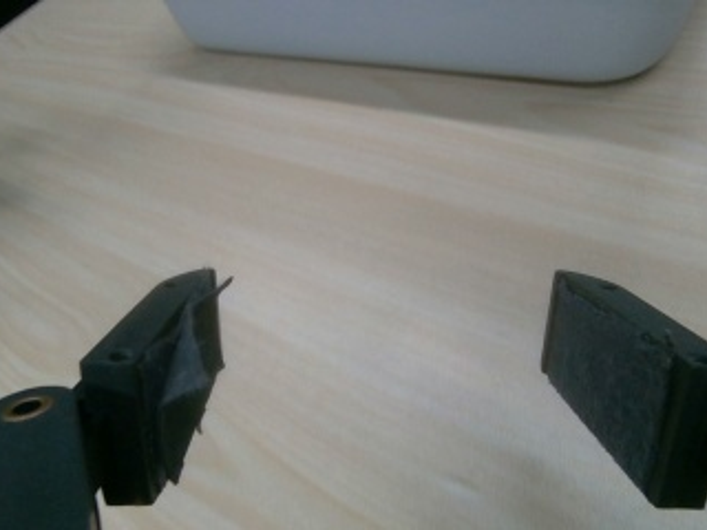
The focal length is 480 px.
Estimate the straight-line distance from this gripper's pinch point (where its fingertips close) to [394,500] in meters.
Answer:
0.070

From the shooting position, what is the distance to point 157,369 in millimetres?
69

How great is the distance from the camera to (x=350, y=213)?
0.683 ft

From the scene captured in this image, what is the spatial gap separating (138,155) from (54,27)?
0.248m

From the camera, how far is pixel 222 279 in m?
0.205

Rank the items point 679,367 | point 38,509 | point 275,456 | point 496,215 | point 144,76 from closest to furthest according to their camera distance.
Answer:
point 38,509
point 679,367
point 275,456
point 496,215
point 144,76

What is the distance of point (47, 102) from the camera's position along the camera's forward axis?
33.6cm

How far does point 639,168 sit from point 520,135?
4.8 cm

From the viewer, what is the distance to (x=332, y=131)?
241mm

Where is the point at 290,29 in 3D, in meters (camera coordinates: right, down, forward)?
(-0.036, -0.134, 0.271)

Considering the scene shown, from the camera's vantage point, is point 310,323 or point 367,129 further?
point 367,129

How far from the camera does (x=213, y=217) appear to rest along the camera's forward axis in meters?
0.227

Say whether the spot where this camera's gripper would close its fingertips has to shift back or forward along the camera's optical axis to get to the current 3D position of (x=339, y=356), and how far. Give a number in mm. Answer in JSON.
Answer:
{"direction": "forward", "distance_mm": 59}

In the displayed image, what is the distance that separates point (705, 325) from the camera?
0.149 m

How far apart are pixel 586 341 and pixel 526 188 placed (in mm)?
119

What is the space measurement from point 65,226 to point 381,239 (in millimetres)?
175

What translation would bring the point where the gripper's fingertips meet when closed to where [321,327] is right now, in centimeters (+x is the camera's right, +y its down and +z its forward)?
(-1.7, 1.7, 6.7)

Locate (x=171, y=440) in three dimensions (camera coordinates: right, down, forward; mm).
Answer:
(-28, 27, 72)

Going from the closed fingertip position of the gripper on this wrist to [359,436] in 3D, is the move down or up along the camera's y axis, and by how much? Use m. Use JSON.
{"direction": "down", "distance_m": 0.049}

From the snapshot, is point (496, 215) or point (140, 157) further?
point (140, 157)

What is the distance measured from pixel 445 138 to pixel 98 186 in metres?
0.190

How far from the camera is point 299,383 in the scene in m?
0.170

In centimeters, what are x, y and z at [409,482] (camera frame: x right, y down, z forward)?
(1.7, 6.5, 14.4)

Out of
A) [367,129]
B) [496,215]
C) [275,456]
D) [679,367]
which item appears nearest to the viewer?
[679,367]

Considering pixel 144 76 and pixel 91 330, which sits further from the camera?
pixel 144 76

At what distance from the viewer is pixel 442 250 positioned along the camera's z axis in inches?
7.34

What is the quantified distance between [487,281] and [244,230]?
109 mm
